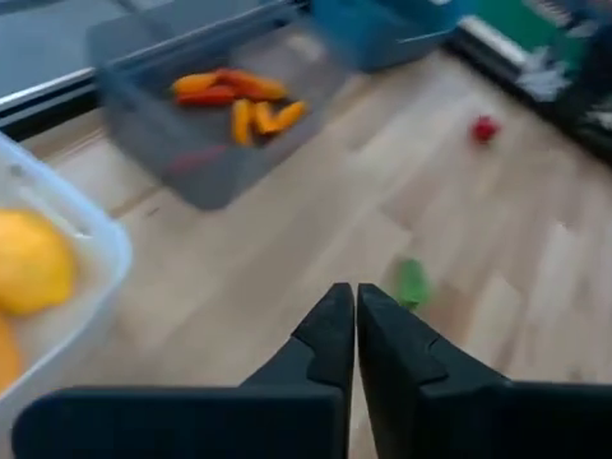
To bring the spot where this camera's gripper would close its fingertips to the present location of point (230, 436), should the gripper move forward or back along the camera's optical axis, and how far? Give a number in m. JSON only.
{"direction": "back", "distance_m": 0.073}

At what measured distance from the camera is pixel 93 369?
0.799ft

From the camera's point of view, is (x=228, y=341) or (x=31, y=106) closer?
(x=228, y=341)

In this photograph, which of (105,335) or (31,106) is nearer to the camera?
(105,335)

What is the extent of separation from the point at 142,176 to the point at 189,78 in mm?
113

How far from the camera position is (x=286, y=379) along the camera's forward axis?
59 mm

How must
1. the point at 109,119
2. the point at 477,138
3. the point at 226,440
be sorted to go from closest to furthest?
the point at 226,440
the point at 109,119
the point at 477,138

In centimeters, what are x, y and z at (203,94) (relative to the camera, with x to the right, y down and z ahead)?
(-9.4, -12.3, 38.2)

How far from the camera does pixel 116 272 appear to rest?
212mm

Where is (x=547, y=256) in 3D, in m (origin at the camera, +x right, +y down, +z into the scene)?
(0.260, 0.029, 0.432)

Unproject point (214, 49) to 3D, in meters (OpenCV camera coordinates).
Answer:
(-0.091, -0.181, 0.417)

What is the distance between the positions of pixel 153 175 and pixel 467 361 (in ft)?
1.01

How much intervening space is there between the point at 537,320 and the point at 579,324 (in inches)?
2.11

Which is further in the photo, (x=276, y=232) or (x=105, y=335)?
(x=276, y=232)

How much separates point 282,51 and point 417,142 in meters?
0.18

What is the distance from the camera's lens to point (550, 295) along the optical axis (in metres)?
0.40

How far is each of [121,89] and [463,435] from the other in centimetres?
29.0

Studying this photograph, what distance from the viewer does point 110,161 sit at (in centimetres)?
32.6

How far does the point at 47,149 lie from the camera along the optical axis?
12.36 inches

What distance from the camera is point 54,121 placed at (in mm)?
326

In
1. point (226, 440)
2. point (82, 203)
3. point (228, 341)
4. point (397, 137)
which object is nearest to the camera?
point (226, 440)

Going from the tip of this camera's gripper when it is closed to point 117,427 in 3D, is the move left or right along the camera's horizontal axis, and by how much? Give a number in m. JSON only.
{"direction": "left", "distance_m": 0.030}

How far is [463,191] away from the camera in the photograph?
447 mm

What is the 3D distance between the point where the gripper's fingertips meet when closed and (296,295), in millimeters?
207

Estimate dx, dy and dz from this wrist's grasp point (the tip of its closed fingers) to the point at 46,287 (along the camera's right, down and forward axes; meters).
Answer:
(-0.154, 0.011, 0.117)

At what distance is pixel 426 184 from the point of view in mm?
435

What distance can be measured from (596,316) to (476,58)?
410 mm
